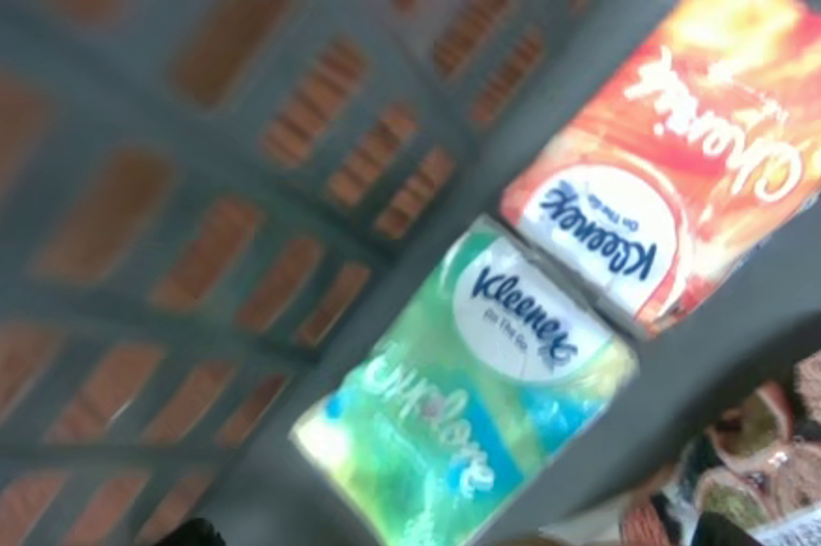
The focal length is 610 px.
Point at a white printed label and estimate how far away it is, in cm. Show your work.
Location: (597, 217)
Edges: (548, 179), (667, 270)
Span in pixels = sqrt((667 - 548)^2 + (270 - 179)^2) = 150 px
True span ≈ 3.5 cm
Distance from the camera = focal length * true span / span in pixels = 610 * 3.5 / 150 = 14.2 cm
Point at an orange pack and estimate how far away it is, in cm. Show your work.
Location: (747, 103)
Edges: (622, 65), (785, 220)
Span in pixels = sqrt((785 - 622)^2 + (220 - 65)^2) = 225 px
True span ≈ 5.1 cm
Distance from the camera = focal length * true span / span in pixels = 610 * 5.1 / 225 = 13.8 cm
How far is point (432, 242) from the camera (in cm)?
16.9
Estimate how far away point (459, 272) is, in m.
0.152
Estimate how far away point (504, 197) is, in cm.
15.1
